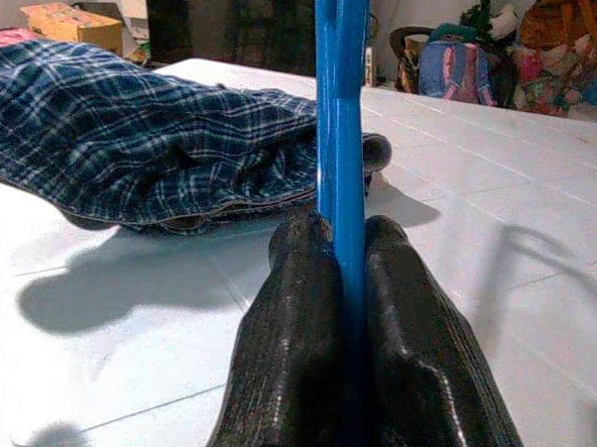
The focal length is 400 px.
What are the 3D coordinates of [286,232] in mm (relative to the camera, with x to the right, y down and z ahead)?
(-3, 2, 82)

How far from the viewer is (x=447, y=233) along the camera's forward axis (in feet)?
0.841

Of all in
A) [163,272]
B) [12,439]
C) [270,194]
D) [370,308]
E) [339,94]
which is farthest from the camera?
[270,194]

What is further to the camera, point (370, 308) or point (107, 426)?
point (107, 426)

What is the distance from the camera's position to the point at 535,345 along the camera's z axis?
0.176m

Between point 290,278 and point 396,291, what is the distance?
0.058 feet

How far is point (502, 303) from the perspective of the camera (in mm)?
200

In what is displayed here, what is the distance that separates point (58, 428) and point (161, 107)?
160 millimetres

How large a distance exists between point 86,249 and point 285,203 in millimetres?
114

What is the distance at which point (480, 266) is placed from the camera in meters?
0.227

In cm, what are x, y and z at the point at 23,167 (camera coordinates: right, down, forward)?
(-13.8, -2.8, 20.2)

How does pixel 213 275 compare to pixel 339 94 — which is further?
pixel 213 275

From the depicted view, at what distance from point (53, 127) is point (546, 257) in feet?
0.925

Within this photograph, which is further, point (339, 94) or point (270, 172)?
point (270, 172)

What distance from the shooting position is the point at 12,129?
197mm

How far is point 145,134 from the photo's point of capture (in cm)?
22.3

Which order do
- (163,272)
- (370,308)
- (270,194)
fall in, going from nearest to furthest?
(370,308) < (163,272) < (270,194)

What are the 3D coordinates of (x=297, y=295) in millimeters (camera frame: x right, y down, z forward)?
(0, 12, 64)

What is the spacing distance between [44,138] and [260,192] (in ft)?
0.382

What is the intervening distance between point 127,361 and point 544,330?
18.2 cm

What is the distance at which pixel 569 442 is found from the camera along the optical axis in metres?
0.137

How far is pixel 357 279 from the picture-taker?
74 millimetres

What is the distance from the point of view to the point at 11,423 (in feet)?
0.435
